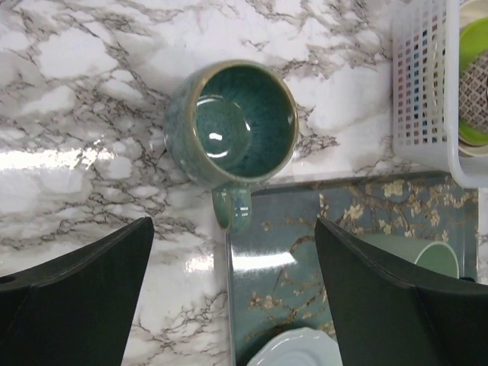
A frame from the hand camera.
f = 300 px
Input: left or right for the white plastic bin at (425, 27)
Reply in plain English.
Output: The white plastic bin? right.
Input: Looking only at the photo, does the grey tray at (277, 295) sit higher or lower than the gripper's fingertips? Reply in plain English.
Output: In the photo, the grey tray at (277, 295) appears lower than the gripper's fingertips.
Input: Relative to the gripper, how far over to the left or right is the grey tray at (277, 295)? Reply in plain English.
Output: About 0.042 m to the right, I think.
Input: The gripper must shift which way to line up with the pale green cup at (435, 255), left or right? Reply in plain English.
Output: I'd say right.
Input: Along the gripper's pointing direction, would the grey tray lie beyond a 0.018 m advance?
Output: Yep.
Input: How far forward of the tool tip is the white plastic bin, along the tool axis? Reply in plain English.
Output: Looks like 0.282 m.
